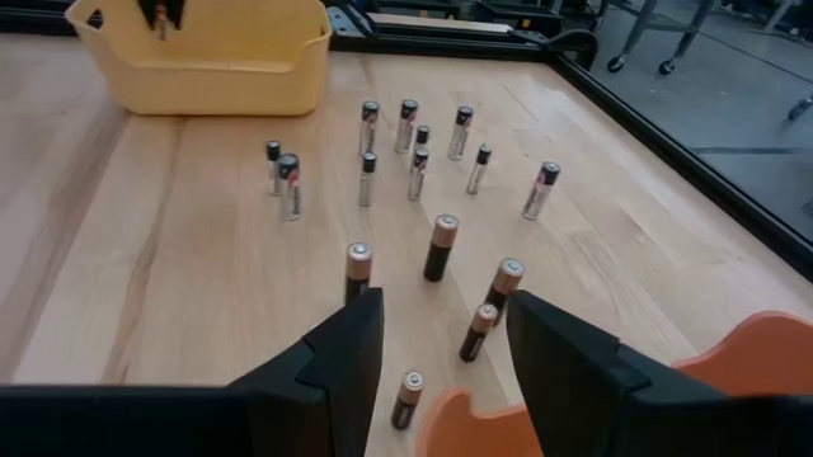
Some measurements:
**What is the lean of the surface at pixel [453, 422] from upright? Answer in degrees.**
15

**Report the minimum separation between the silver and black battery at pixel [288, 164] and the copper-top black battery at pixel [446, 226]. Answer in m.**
0.094

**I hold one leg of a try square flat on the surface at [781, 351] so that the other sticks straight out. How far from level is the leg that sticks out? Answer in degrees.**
21

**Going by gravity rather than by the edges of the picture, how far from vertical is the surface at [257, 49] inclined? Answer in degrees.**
8

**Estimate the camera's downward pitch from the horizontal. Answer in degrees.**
42

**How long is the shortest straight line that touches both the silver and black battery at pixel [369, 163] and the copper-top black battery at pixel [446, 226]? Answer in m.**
0.071

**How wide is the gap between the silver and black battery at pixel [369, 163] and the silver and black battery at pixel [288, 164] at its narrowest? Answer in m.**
0.042

